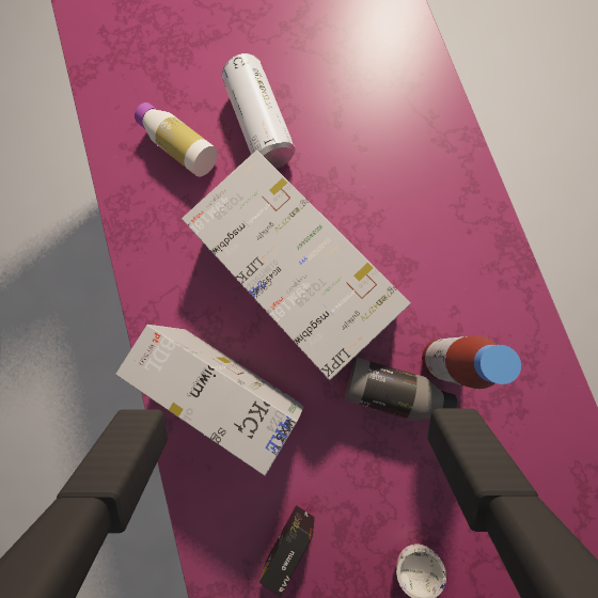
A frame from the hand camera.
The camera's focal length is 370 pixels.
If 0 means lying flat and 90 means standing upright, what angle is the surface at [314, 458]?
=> Approximately 0°
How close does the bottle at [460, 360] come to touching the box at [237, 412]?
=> Approximately 14.7 cm
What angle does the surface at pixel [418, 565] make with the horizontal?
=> Approximately 0°
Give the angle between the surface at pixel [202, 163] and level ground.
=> Approximately 90°
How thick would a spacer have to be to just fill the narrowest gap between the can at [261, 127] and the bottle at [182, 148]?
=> Approximately 3.9 cm
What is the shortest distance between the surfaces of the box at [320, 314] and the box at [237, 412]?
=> Approximately 4.6 cm
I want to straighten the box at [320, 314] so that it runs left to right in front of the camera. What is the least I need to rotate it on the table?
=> Approximately 47°
